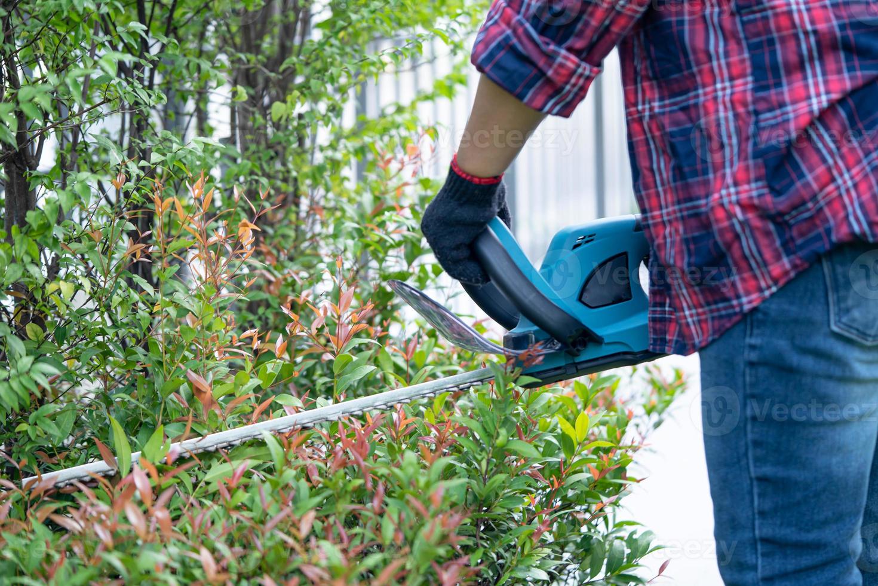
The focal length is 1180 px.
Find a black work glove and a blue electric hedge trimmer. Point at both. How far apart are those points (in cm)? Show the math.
Black work glove: pixel (463, 221), depth ~ 126.3 cm
Blue electric hedge trimmer: pixel (524, 303), depth ~ 130.4 cm
Gap in the image plane ~ 11.2 cm
Depth gap = 130.4 - 126.3 = 4.1 cm
Straight-line distance = sqrt(gap in the image plane**2 + depth gap**2) = sqrt(11.2**2 + 4.1**2) = 11.9 cm
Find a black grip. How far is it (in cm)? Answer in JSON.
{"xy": [530, 295], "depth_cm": 130.5}
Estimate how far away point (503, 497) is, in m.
1.305
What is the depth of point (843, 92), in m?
1.076
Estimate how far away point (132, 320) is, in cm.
138.1
